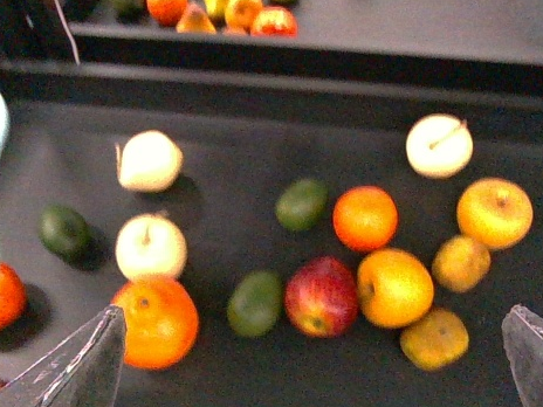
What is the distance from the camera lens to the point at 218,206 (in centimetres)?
64.8

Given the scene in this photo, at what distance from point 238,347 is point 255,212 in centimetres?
19.2

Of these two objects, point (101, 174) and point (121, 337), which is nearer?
point (121, 337)

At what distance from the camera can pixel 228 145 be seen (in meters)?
0.723

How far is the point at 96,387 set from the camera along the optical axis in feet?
0.276

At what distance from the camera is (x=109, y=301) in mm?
565

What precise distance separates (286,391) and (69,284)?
301 millimetres

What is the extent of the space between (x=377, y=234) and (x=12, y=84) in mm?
651

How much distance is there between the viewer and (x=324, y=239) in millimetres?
607

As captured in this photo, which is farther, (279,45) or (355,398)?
(279,45)

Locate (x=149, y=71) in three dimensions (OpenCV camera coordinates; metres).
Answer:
(-0.192, -0.207, 0.740)

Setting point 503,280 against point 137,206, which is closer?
point 503,280

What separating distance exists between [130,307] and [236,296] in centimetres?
11.7

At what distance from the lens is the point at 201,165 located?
2.289 feet

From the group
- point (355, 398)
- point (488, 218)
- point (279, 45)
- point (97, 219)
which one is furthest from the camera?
point (279, 45)

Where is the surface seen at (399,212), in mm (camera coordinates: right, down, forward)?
(174, 12, 632)

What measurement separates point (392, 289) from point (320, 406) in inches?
5.71

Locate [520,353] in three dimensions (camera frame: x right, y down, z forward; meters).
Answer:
(0.051, 0.031, 0.093)

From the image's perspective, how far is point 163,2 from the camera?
917mm

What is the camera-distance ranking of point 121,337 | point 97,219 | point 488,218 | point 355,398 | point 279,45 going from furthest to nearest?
point 279,45 > point 97,219 > point 488,218 > point 355,398 > point 121,337

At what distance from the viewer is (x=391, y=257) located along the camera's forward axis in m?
0.509

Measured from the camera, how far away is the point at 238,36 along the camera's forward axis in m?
0.800

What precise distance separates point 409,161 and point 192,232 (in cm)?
33.0
